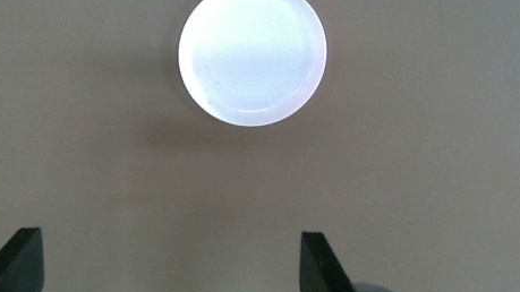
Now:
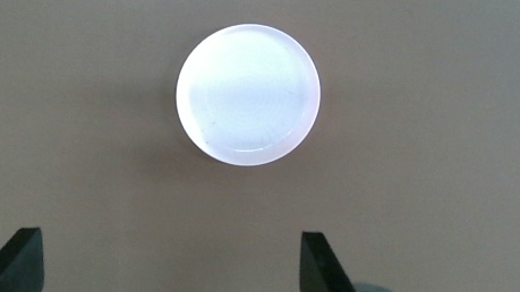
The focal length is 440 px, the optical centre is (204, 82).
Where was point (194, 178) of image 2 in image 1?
[196, 138]
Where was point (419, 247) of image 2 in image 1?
[422, 208]
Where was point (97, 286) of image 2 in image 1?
[100, 245]
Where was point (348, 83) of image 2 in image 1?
[355, 42]
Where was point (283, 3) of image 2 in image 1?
out of view
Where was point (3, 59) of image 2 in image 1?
[0, 16]
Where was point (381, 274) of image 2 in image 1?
[382, 234]
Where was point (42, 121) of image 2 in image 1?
[41, 80]
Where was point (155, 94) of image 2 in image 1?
[157, 53]
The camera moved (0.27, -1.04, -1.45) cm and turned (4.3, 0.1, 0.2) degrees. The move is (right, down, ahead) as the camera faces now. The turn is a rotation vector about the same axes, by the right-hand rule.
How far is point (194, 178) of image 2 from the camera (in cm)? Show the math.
Same point in image 1: (196, 138)
Lens distortion: small
Corrected for the turn = (196, 138) rotated by (-4.3, -0.1, -0.2) degrees = (195, 172)
Shift in y = 172 - 178 = -6 px, too small to triangulate
Depth ~ 59.5 cm
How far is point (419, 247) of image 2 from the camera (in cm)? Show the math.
Same point in image 1: (422, 208)
Lens distortion: small
Corrected for the turn = (422, 208) rotated by (-4.3, -0.1, -0.2) degrees = (427, 244)
Shift in x = 427 - 419 = 8 px, too small to triangulate
Depth ~ 61.6 cm
